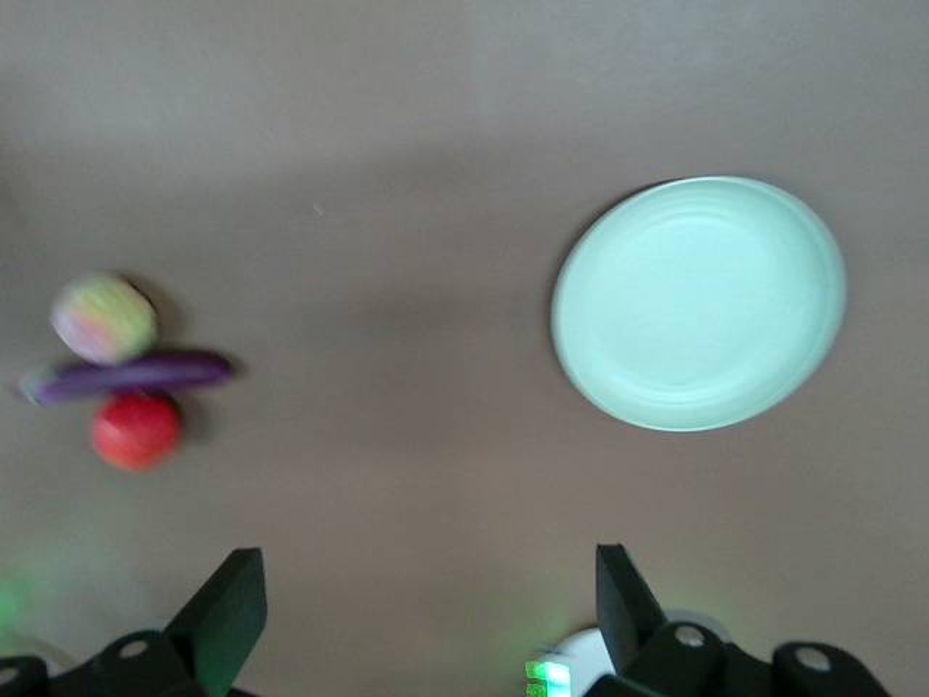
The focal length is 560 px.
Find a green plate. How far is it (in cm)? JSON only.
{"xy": [698, 305], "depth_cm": 48.2}
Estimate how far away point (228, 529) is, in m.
0.67
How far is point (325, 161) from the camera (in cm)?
47.4
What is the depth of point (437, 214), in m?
0.48
